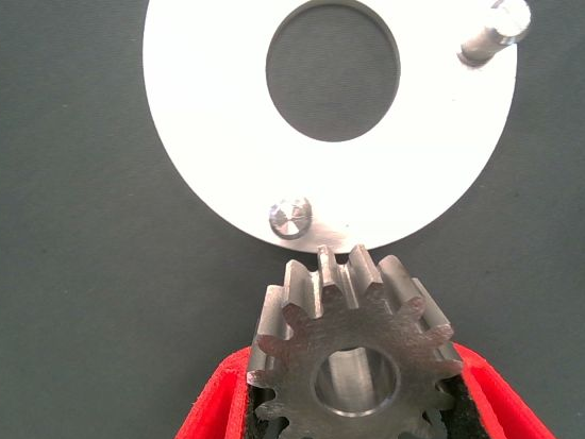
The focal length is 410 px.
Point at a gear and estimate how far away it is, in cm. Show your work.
Location: (327, 355)
Opposite edges: (256, 334), (445, 379)
Apparent size = √((445 − 256)² + (379 − 334)²) = 194 px
Real size ≈ 3.7 cm
Distance = focal length × real size ÷ apparent size = 410 × 3.7 ÷ 194 = 7.8 cm
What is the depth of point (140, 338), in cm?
17.6
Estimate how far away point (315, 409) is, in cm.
8.0
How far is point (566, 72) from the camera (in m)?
0.158
